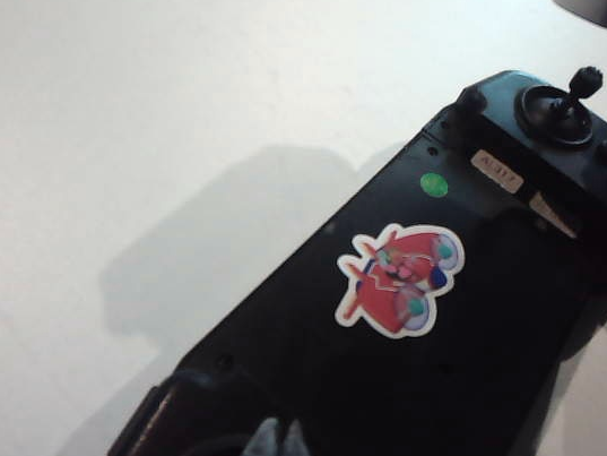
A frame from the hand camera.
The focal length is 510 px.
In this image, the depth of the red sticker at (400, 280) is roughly 15.3 cm.
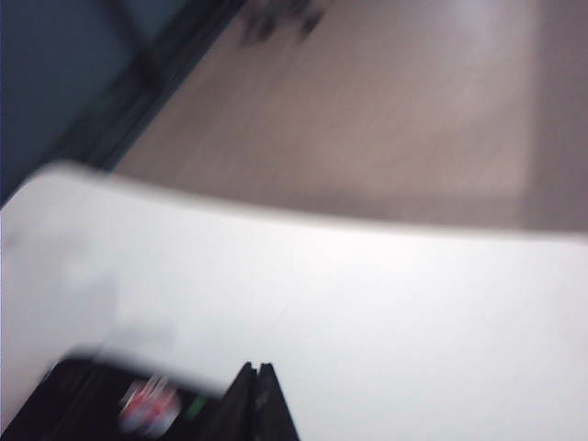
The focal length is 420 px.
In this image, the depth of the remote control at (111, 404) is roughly 33.5 cm.
